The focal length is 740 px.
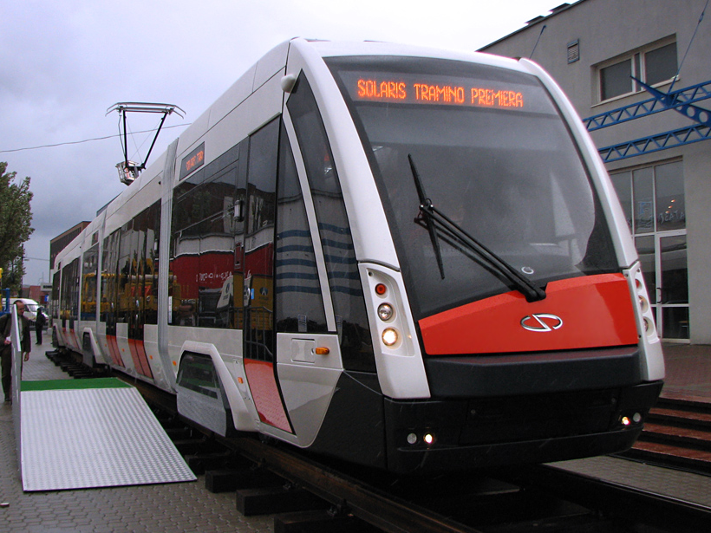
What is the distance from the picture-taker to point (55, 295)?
23081 millimetres

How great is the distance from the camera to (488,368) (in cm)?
369

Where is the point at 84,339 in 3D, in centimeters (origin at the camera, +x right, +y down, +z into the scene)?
(-527, 142, 1430)

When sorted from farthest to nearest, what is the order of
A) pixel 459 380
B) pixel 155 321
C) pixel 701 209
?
1. pixel 701 209
2. pixel 155 321
3. pixel 459 380

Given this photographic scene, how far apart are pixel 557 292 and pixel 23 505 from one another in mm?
4241

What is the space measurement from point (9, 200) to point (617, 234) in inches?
1964

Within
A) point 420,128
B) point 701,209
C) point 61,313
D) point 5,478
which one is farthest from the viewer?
point 61,313

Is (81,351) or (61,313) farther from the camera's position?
(61,313)

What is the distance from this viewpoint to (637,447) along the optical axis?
285 inches

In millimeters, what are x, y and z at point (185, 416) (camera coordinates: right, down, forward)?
(-1523, 1340, 6576)

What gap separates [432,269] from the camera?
154 inches

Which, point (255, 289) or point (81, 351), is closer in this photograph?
point (255, 289)

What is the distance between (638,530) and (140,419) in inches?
183

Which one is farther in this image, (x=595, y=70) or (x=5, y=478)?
(x=595, y=70)

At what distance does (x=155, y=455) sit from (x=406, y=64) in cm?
406

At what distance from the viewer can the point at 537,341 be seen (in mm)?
3868

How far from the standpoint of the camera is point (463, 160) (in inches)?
171

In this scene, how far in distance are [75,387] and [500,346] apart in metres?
5.75

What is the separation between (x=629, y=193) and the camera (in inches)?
625

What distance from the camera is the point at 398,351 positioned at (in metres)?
3.66

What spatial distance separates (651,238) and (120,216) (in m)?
10.7

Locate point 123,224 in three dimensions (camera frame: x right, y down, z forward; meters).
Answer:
(-3.33, -0.60, 10.54)

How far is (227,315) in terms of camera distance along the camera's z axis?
5485 millimetres
